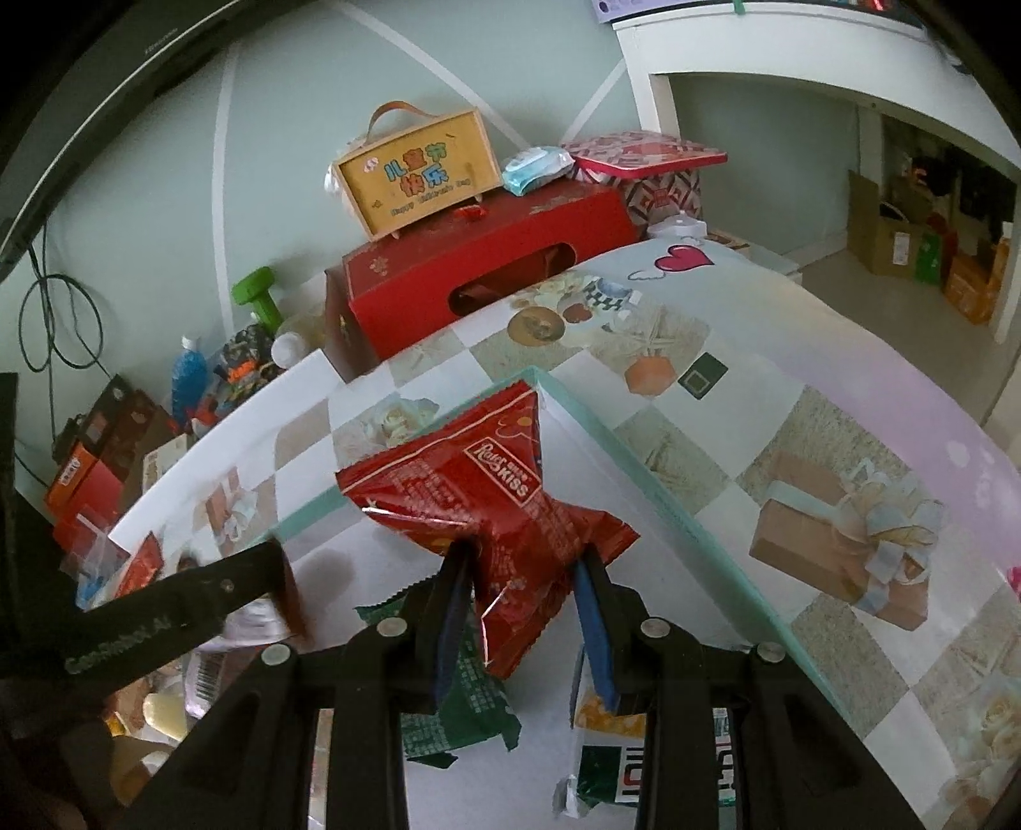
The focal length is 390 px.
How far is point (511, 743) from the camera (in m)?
0.113
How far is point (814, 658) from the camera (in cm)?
10.2
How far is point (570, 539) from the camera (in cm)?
10.5
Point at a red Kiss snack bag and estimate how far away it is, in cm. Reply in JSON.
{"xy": [469, 477], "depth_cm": 10.5}
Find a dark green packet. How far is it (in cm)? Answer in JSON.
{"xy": [476, 713], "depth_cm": 11.1}
